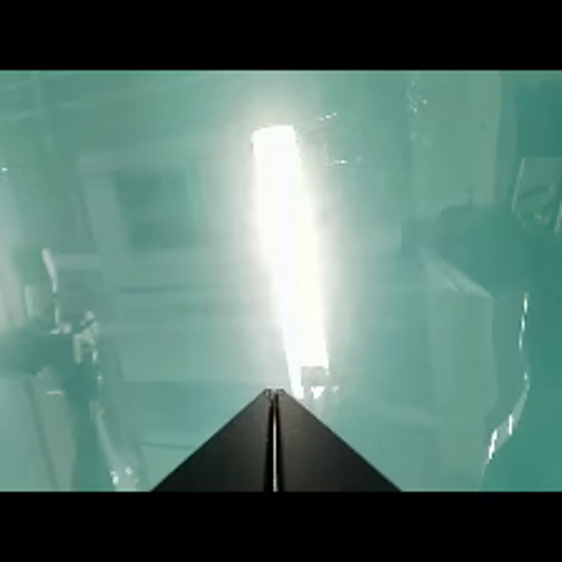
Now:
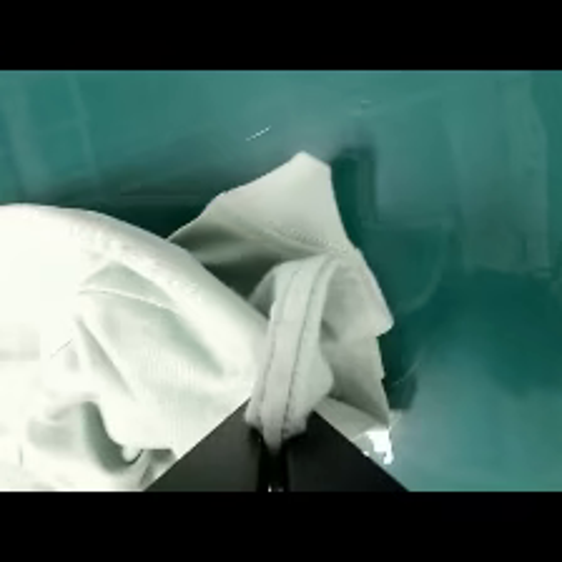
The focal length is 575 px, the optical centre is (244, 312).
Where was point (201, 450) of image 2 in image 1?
on the gripper
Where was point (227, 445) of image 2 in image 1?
on the gripper
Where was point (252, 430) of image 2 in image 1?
on the gripper
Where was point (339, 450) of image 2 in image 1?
on the gripper
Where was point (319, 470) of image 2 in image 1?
on the gripper
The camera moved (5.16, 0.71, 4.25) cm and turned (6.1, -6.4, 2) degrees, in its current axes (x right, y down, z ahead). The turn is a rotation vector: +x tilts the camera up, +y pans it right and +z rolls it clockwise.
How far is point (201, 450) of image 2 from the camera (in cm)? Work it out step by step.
Same point in image 1: it moves with the camera, so can't triangulate
Depth ≈ 14.6 cm
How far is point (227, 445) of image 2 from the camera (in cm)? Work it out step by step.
Same point in image 1: it moves with the camera, so can't triangulate
Depth ≈ 14.8 cm
